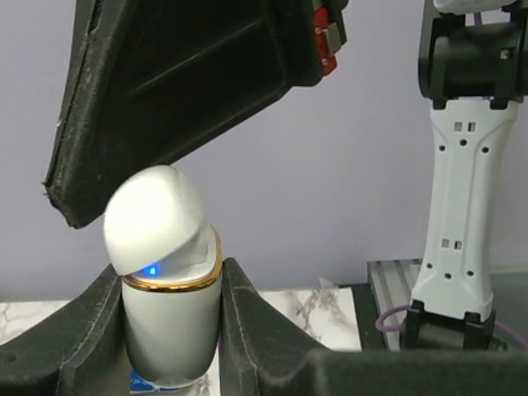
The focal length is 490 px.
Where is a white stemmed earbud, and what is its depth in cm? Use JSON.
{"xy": [162, 245], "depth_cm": 10.2}
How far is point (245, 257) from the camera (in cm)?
82.4
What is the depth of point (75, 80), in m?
0.13
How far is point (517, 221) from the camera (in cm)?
71.4
